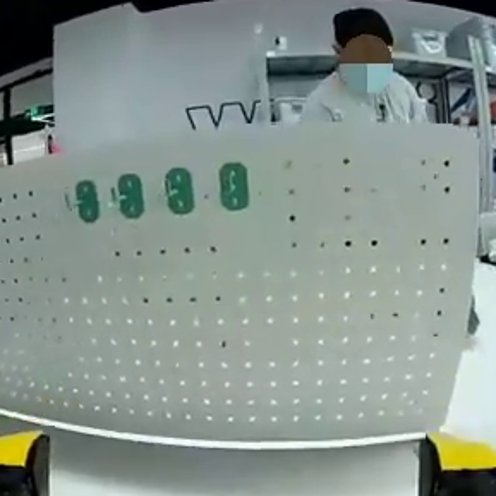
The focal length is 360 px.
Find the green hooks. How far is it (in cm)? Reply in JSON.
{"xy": [182, 191], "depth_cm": 33.7}
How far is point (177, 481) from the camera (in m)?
0.371
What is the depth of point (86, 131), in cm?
261.9
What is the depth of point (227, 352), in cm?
38.2
